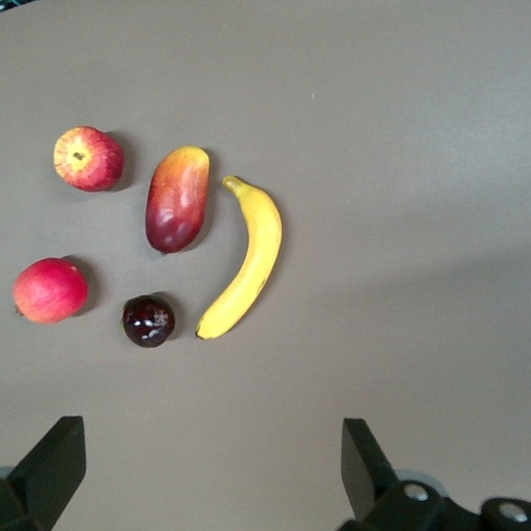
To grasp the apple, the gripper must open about seven centimetres.
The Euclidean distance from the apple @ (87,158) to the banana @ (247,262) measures twenty-one centimetres.
